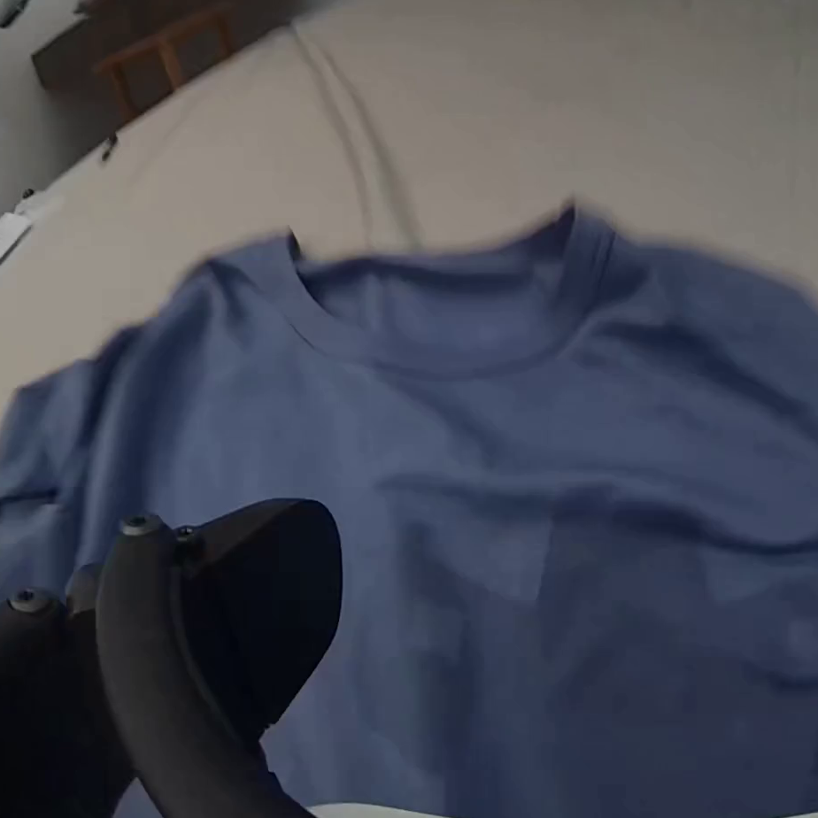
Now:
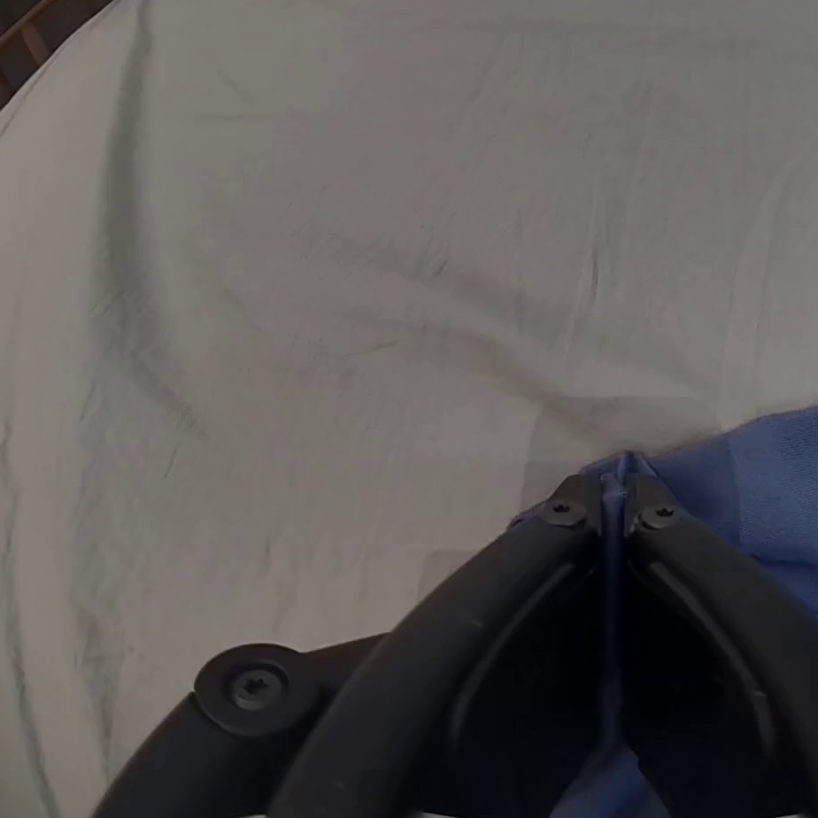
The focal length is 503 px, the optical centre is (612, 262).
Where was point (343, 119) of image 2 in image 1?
[652, 232]
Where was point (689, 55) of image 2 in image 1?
out of view
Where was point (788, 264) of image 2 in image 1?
out of view
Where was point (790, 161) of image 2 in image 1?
out of view
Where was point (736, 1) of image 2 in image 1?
out of view
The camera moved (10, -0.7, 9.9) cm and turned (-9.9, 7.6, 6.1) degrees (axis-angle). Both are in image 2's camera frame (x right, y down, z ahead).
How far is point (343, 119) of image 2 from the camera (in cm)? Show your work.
In image 1: (652, 232)
Lens distortion: too large to triangulate
Depth by eye ≈ 20.2 cm
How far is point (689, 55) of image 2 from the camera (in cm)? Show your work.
In image 1: out of view, so can't triangulate
Depth by eye ≈ 22.5 cm
